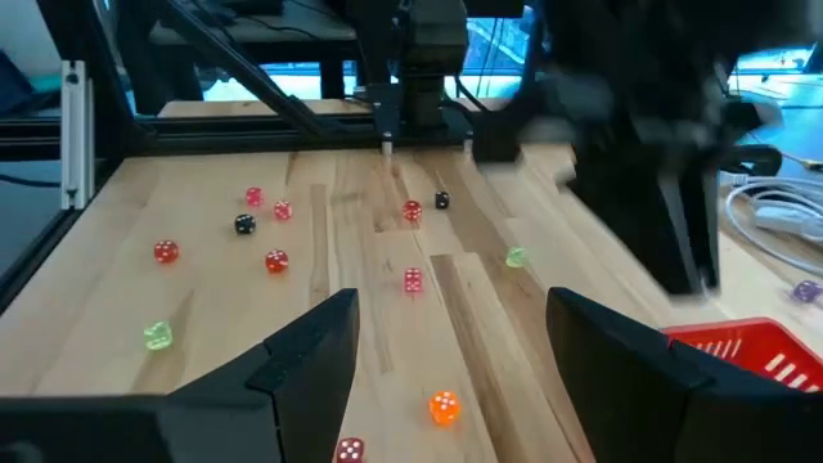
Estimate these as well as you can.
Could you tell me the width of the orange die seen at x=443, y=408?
1.9 centimeters, roughly.

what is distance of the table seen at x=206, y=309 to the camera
Depth: 30.5 centimeters.

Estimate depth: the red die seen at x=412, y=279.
Approximately 33.4 centimeters.

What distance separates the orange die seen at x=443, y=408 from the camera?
Roughly 24.2 centimeters from the viewpoint.

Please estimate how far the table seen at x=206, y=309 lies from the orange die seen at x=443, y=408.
That's roughly 18.8 centimeters.

